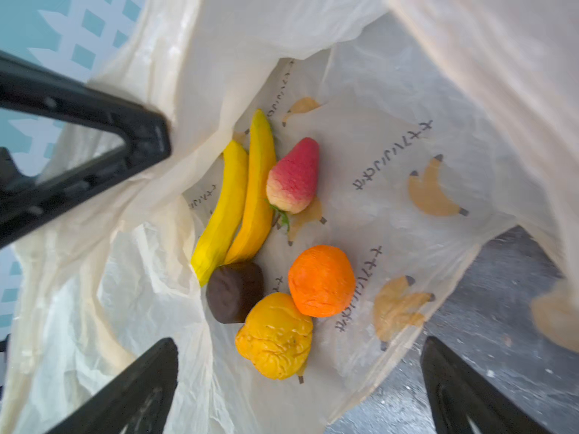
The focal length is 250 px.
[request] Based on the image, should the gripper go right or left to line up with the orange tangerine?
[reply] right
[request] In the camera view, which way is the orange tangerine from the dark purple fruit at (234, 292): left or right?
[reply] right
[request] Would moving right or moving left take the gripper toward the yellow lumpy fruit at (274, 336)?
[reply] left
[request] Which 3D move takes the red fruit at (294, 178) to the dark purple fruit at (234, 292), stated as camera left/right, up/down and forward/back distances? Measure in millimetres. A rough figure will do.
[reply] 60 left, 103 down, 21 forward
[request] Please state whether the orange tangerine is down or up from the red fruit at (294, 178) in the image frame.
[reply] down
